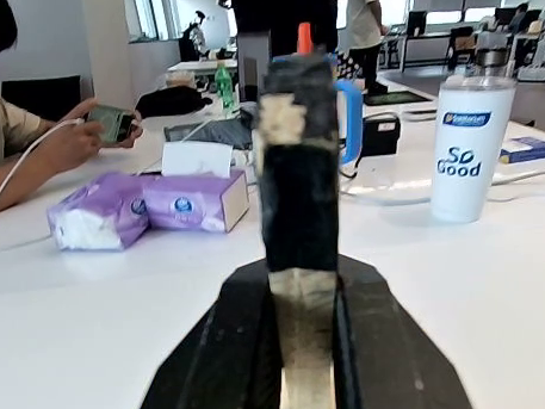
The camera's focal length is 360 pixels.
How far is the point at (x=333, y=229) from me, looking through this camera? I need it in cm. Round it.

6

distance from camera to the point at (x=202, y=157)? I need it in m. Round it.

0.54

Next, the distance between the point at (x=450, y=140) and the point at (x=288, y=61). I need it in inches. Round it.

17

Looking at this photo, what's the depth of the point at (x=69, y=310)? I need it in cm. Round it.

38

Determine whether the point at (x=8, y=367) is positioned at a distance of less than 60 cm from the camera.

Yep

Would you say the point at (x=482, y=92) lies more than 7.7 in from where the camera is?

Yep

